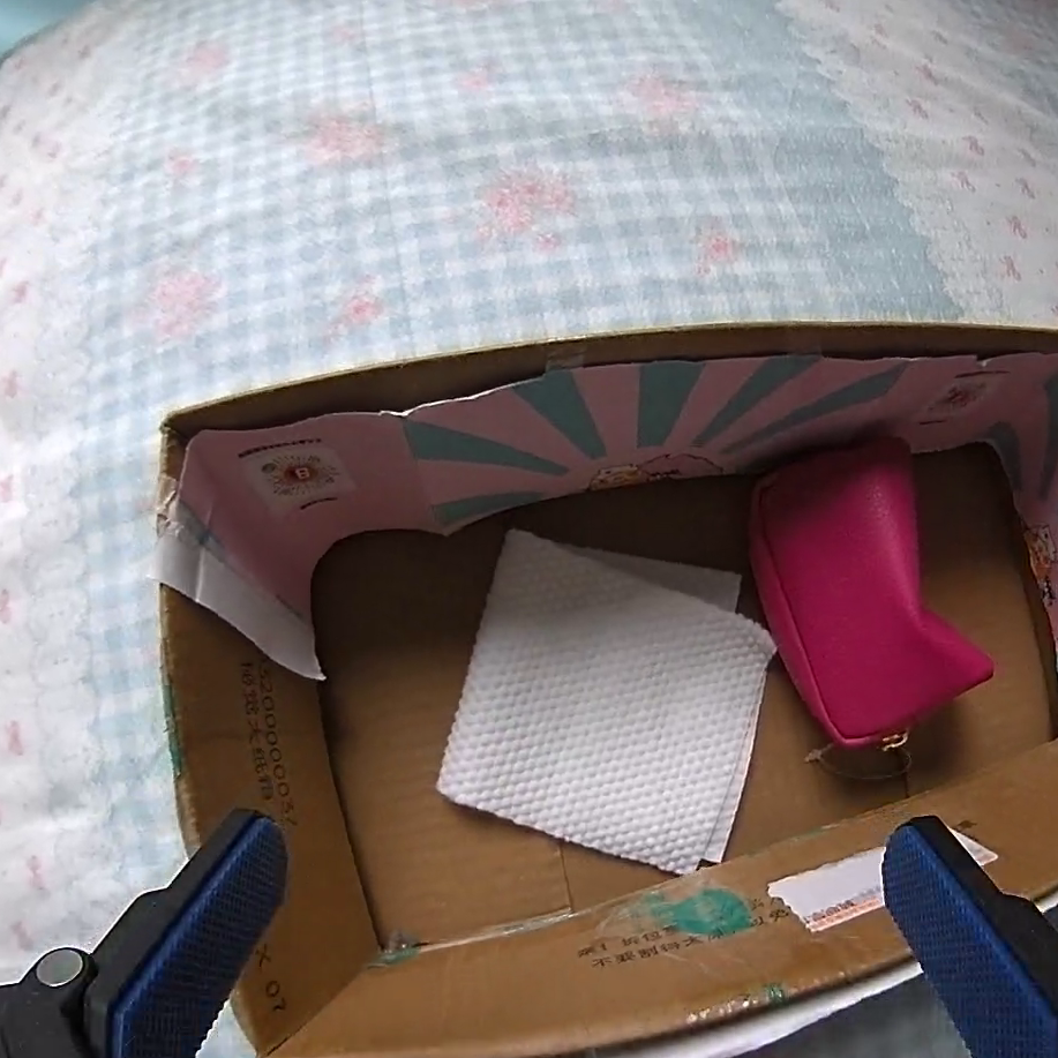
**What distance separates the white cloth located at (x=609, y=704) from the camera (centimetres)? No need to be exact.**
25

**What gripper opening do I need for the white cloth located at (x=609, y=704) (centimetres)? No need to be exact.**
10

